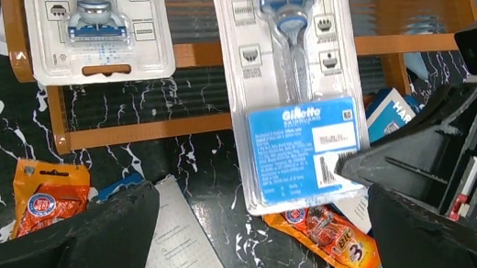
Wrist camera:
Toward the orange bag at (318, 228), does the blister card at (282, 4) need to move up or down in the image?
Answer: down
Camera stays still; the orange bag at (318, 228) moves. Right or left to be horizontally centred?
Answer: left
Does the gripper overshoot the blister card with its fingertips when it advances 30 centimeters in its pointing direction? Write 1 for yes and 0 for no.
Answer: 1
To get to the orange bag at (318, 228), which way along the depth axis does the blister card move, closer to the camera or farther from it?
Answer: farther
